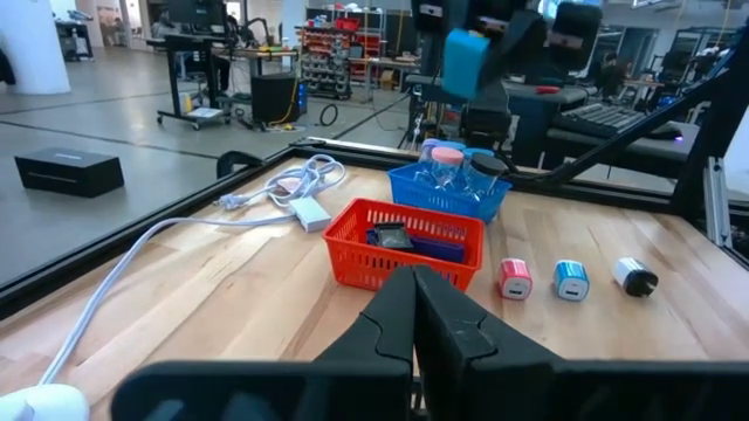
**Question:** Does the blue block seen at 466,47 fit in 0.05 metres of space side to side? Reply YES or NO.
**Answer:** YES

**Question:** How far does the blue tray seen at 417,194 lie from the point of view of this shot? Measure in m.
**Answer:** approx. 0.535 metres

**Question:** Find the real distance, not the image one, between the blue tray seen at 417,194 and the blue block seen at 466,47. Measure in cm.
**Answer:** approx. 23.9 centimetres

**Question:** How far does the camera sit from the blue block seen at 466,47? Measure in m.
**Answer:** approx. 0.328 metres

